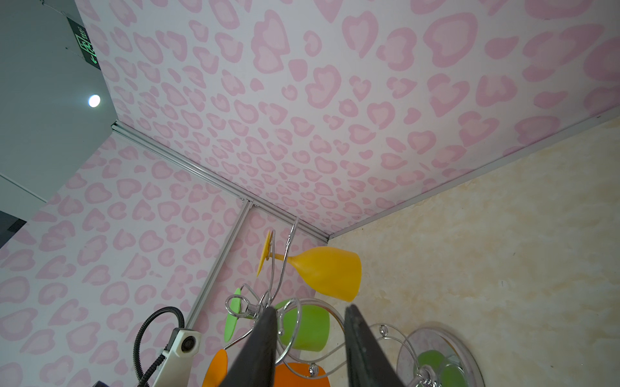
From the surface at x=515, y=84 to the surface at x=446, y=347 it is 0.415 m.
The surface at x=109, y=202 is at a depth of 0.750 m.
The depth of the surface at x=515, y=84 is 0.350 m.
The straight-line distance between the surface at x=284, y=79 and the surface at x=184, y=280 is 0.710 m.
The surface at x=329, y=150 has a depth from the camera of 0.605 m.
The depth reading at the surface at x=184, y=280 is 0.767 m.
